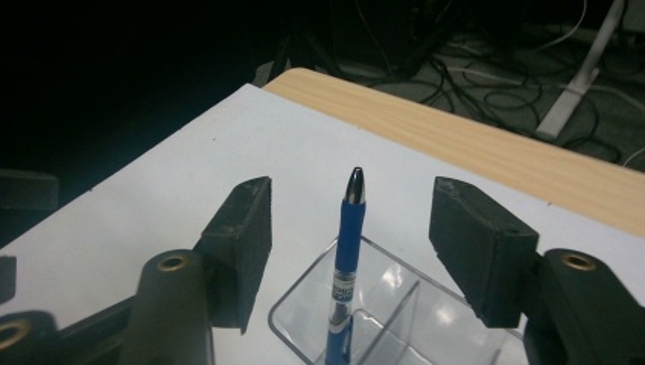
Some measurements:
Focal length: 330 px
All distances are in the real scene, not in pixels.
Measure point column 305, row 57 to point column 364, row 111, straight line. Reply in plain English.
It's about 1.099 meters.
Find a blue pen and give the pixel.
column 346, row 257
